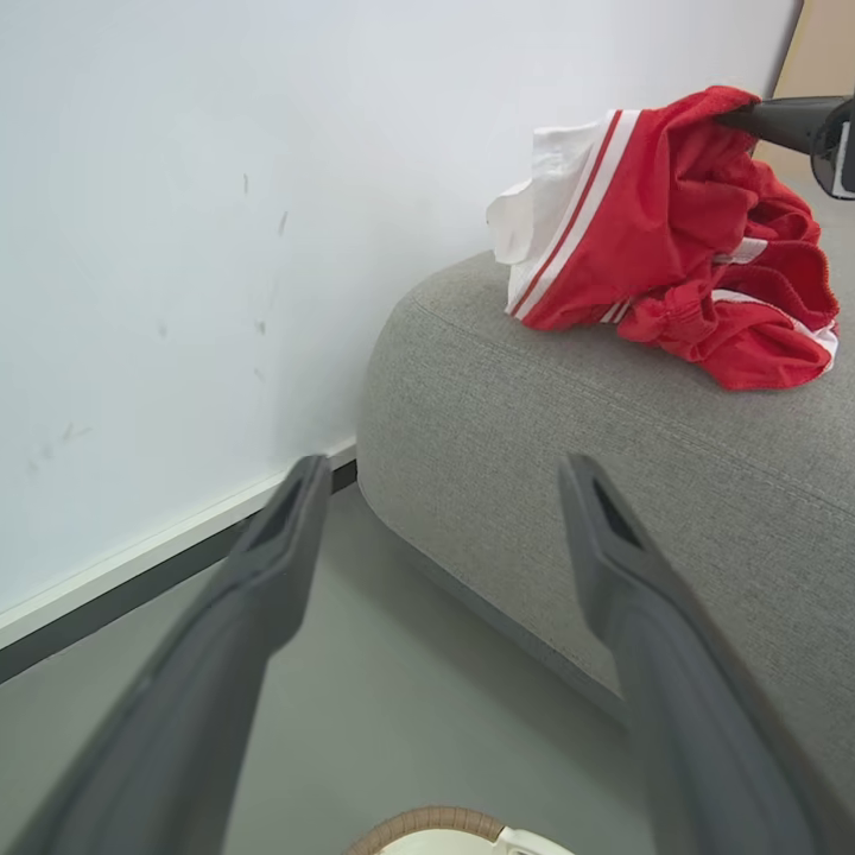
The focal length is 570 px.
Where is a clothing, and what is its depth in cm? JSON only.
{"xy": [653, 229], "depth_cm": 33.5}
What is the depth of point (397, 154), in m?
0.57
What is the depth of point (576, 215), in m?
0.35
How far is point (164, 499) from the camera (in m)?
0.54
